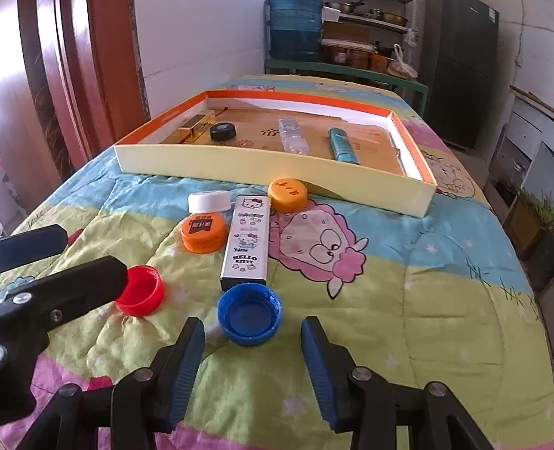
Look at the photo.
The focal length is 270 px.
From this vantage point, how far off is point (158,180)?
22.9 cm

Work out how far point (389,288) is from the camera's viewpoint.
14.8 cm

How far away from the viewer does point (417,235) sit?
18.6 cm

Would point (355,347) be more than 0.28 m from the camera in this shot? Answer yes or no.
No

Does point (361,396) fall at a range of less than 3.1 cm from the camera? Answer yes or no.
No

